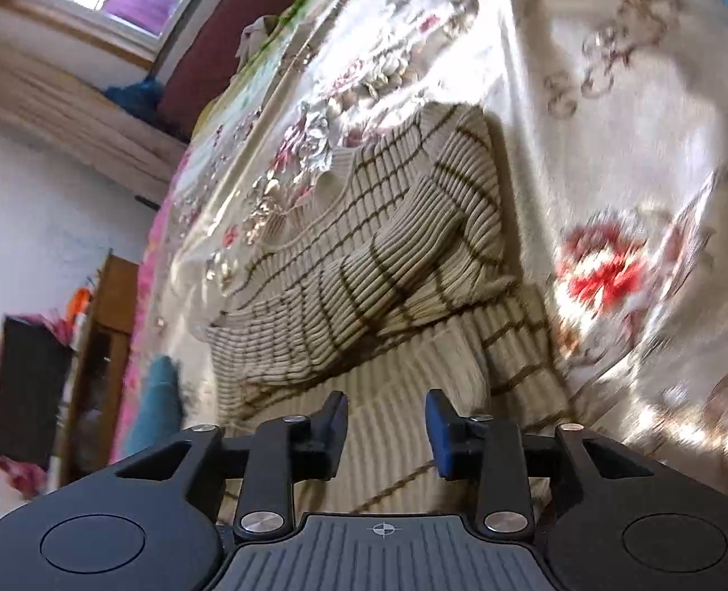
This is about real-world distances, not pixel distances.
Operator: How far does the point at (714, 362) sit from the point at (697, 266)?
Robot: I'd say 0.041 metres.
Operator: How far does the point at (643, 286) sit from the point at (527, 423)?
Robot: I'd say 0.083 metres.
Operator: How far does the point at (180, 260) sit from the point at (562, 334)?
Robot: I'd say 0.726 metres.
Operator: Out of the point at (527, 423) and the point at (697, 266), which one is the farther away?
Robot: The point at (527, 423) is more distant.
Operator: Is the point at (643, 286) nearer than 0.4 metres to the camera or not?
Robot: yes
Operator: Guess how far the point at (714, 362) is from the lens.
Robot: Its depth is about 0.111 metres.
